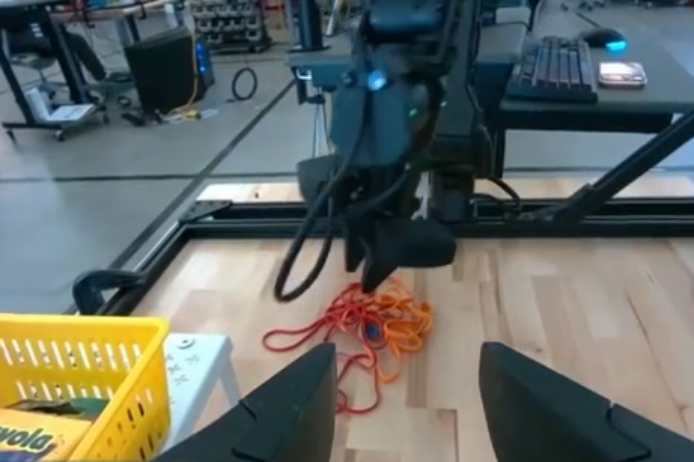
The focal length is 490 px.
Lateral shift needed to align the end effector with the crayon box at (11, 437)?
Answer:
left: 0.15 meters
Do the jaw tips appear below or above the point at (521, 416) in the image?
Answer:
above
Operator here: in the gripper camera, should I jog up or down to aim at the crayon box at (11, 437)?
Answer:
down
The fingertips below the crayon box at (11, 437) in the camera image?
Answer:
no
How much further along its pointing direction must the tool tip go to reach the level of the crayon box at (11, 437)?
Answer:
approximately 0.06 meters
